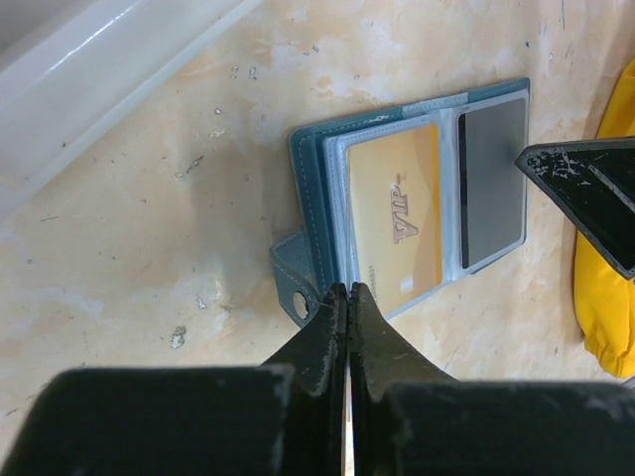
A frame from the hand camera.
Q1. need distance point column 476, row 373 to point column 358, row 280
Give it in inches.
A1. 5.9 inches

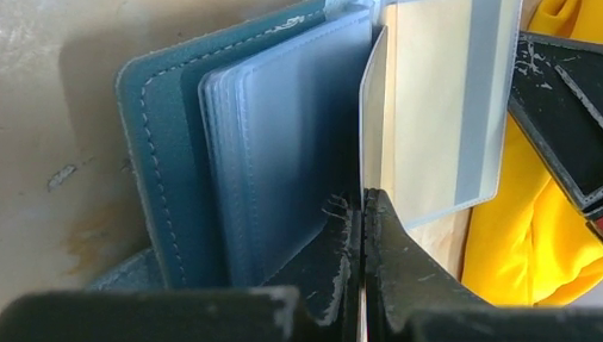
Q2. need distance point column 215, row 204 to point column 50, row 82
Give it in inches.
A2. 1.5 inches

